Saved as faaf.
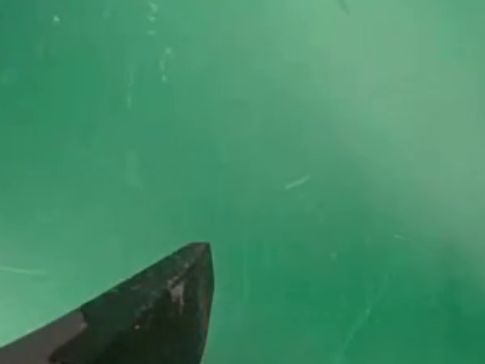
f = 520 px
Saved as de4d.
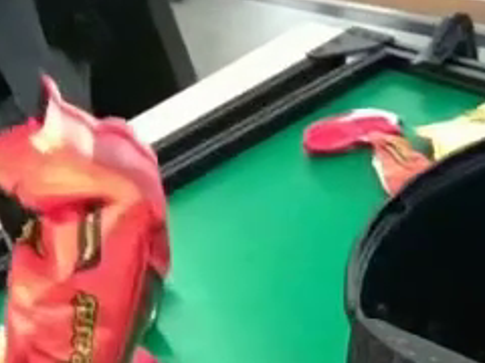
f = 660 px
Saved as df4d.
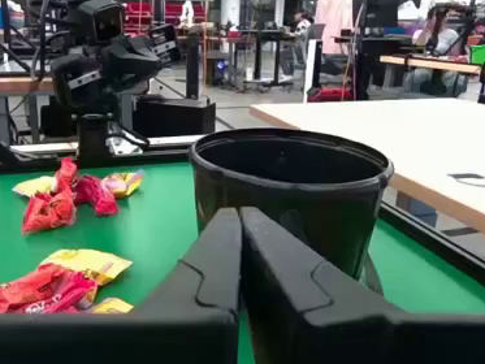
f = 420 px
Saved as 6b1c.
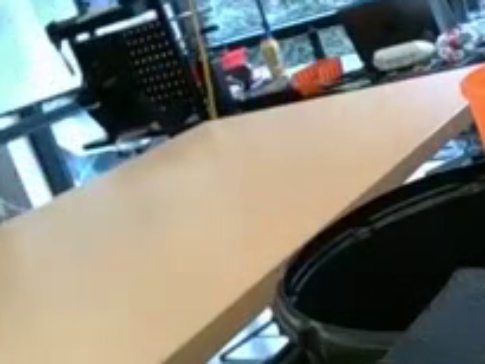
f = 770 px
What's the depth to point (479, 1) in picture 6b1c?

~3.366 metres

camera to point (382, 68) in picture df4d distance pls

~3.840 metres

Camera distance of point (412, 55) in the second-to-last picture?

~3.387 metres

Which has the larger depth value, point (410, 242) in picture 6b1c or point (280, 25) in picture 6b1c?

point (280, 25) in picture 6b1c

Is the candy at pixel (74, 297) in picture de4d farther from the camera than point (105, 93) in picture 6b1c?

nope

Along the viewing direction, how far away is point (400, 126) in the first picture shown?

~0.151 metres

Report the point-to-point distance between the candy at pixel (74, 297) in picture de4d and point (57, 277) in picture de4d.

~0.005 metres

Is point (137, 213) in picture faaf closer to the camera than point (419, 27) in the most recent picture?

yep

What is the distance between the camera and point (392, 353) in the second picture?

~0.096 metres

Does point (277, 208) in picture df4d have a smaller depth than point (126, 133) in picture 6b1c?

yep

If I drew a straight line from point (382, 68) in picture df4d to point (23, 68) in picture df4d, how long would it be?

~2.996 metres

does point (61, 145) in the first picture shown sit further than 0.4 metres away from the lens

nope

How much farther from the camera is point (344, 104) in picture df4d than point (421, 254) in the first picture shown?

1.116 metres

